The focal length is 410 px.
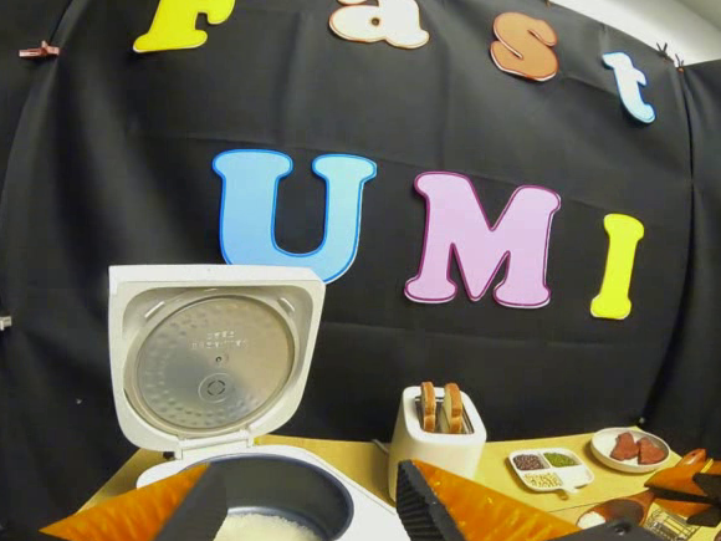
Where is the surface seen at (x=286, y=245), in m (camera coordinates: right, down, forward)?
(-0.145, -0.056, 0.774)

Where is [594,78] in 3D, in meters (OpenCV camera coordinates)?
(0.664, -0.593, 0.838)

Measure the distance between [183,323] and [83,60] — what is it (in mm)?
856

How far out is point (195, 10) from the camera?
2.284 feet

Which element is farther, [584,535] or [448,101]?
[448,101]

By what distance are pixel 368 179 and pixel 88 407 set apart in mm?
855

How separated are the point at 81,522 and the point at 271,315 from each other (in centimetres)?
35.2

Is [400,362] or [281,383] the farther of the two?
[400,362]

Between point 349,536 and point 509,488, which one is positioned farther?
point 509,488

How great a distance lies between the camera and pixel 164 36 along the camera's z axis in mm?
692

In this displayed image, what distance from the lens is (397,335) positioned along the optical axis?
0.815 metres

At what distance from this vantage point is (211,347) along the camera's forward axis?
15.28 inches

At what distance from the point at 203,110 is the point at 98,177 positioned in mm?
279

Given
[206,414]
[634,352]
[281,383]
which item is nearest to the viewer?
[206,414]

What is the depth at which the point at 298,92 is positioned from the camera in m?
0.756

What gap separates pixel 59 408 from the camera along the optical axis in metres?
0.681

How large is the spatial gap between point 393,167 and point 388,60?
0.292 meters

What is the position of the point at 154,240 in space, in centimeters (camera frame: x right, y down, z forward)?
(-41.6, -7.3, 73.1)

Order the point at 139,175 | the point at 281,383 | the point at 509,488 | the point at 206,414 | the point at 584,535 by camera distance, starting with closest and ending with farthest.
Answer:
the point at 584,535 < the point at 206,414 < the point at 281,383 < the point at 509,488 < the point at 139,175

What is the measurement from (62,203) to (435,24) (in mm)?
989

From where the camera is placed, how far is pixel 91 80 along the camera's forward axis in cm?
66.9

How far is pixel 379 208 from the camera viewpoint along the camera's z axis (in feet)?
2.607

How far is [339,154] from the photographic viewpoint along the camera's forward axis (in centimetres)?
77.6
